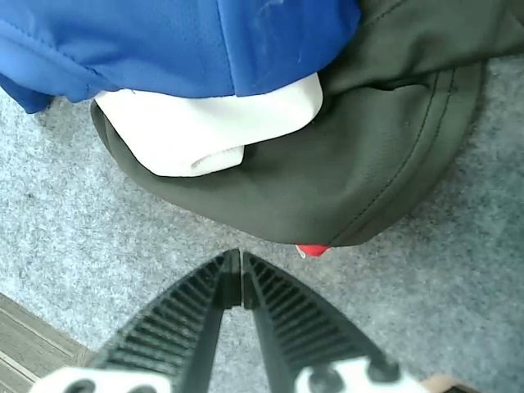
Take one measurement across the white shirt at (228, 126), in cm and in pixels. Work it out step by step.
Real size ≈ 8.4 cm
Opposite edges: (120, 136), (311, 120)
Size in pixels = sqrt((311 - 120)^2 + (136 - 120)^2) = 192 px
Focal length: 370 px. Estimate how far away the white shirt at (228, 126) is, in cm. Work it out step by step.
Depth = focal length * real size / size in pixels = 370 * 8.4 / 192 = 16.2 cm
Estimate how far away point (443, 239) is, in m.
0.175
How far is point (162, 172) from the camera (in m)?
0.166
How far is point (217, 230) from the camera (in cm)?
21.3
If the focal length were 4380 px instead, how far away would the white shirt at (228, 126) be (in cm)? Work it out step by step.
Depth = focal length * real size / size in pixels = 4380 * 8.4 / 192 = 191.6 cm
